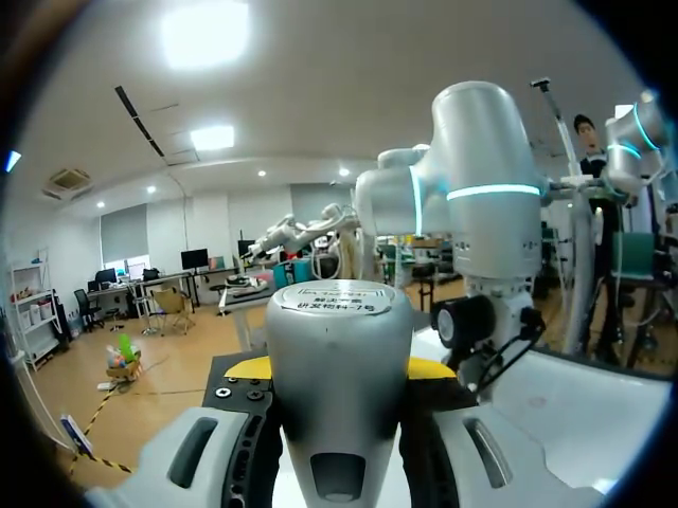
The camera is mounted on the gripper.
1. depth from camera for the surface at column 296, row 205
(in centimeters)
494
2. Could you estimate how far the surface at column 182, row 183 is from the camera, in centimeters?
333
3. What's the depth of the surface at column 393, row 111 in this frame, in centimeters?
242
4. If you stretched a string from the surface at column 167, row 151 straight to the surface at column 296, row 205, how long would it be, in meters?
3.13
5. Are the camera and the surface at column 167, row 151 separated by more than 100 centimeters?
Yes.
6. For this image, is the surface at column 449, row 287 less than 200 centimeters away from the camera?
No.
